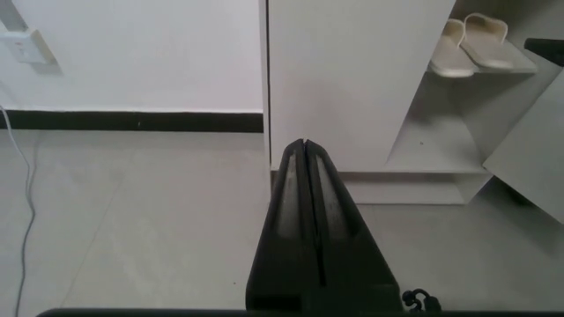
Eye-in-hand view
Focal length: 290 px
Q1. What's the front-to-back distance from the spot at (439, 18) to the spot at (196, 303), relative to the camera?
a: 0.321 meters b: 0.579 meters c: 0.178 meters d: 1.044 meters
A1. c

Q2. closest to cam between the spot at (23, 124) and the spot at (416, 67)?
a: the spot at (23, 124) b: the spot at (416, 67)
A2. b

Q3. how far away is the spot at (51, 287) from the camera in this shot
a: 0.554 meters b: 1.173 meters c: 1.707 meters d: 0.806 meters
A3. a

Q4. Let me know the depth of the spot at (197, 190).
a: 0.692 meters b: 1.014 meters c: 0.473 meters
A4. a

